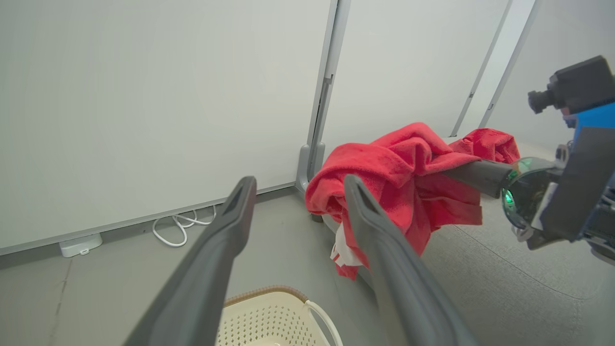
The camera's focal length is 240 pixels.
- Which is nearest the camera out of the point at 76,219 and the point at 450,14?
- the point at 76,219
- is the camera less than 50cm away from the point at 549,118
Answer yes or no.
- no
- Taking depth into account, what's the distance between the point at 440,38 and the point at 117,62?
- 116.6cm
